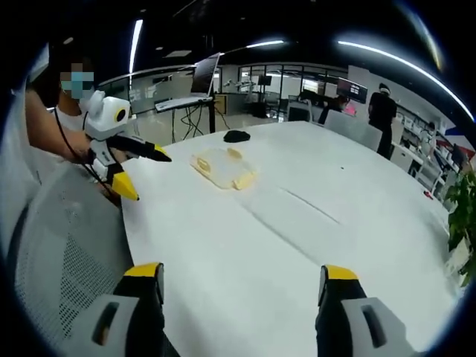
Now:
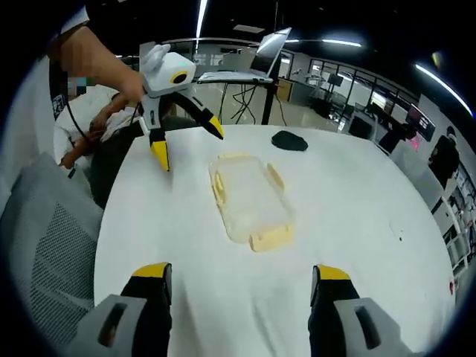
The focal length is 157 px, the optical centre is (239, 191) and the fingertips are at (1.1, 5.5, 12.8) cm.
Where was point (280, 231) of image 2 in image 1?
[248, 174]
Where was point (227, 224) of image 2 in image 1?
[215, 181]
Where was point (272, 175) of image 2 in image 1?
[231, 154]
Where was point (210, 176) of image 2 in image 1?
[192, 166]
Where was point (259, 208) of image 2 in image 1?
[231, 171]
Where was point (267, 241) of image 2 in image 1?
[243, 181]
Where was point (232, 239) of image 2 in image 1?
[220, 187]
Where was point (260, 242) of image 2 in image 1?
[239, 183]
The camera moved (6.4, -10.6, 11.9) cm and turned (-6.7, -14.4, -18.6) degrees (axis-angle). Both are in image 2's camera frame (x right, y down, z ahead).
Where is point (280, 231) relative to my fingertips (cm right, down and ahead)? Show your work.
Same point in image 1: (248, 174)
Lens distortion: small
Corrected for the turn = (248, 174) rotated by (6.7, 14.4, 18.6) degrees = (298, 165)
Shift in y = 165 - 231 = -66 px
Pixels from centre = 165 - 191 = -26 px
Depth = (focal length * move down - pixels from centre * move ahead) / shift = (157 * (-10.6) - (-26) * 11.9) / (-66) = (-1664.2 - (-309.4)) / (-66) = -1354.8 / (-66) = 20.5 cm
Right of the camera: about 5.7 cm
Down from the camera: about 5.5 cm
Offset = (right, down, depth) - fingertips = (5.7, 5.5, 20.5) - (1.1, 5.5, 12.8) = (4.6, 0.0, 7.7) cm
If I closed now, would that point be between the fingertips? no
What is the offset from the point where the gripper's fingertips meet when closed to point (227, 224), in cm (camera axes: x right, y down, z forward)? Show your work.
Same point in image 1: (215, 181)
Lens distortion: small
Corrected for the turn = (215, 181) rotated by (6.7, 14.4, 18.6) degrees = (261, 162)
Shift in y = 162 - 224 = -62 px
Pixels from centre = 162 - 191 = -29 px
Depth = (focal length * move down - pixels from centre * move ahead) / shift = (157 * (-10.6) - (-29) * 11.9) / (-62) = (-1664.2 - (-345.1)) / (-62) = -1319.1 / (-62) = 21.3 cm
Right of the camera: about -1.6 cm
Down from the camera: about 4.7 cm
Offset = (right, down, depth) - fingertips = (-1.6, 4.7, 21.3) - (1.1, 5.5, 12.8) = (-2.7, -0.8, 8.5) cm
If I closed now, would that point be between the fingertips? no
